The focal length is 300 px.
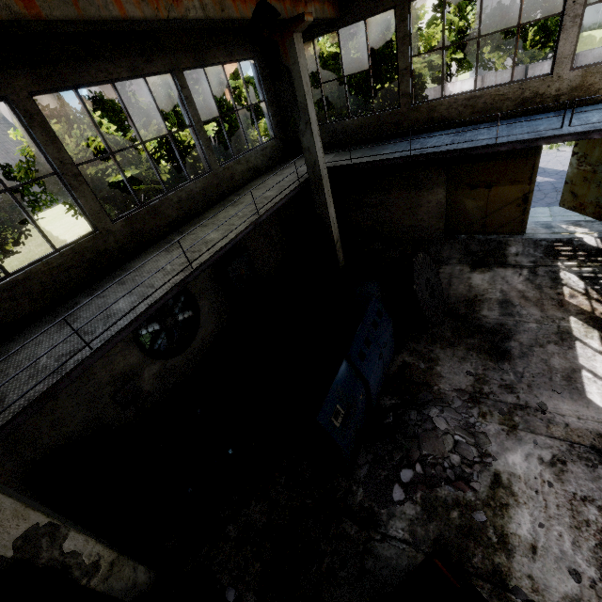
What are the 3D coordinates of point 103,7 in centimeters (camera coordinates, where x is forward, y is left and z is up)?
(392, 257, 381)

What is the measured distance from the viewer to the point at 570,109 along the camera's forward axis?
335 inches

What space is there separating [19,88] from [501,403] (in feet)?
37.2

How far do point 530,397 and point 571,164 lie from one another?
32.7 feet

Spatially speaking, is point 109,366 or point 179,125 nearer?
point 109,366

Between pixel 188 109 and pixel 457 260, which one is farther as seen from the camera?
pixel 457 260

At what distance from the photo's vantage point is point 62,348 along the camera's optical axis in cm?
494

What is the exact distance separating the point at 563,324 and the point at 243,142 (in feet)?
70.3

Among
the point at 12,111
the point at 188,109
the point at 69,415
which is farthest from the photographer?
the point at 188,109

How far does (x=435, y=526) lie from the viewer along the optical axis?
17.0ft

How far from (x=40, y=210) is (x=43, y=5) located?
1625cm

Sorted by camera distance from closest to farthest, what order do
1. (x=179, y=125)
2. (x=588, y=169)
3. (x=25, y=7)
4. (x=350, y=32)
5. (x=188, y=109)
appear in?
(x=25, y=7), (x=188, y=109), (x=588, y=169), (x=179, y=125), (x=350, y=32)

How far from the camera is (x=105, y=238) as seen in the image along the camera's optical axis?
699cm

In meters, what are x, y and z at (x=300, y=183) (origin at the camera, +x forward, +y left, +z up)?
(9.41, 0.01, 3.66)

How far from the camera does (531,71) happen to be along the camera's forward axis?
75.5 ft

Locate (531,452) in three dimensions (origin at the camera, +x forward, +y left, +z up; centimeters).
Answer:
(567, -435, -286)

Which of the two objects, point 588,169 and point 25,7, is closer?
point 25,7

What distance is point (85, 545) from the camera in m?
4.33

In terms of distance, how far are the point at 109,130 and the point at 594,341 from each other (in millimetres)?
17216

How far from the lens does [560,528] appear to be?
4.77 m

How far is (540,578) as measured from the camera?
440cm

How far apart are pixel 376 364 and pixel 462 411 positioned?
2.06m

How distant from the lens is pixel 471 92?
30.6ft
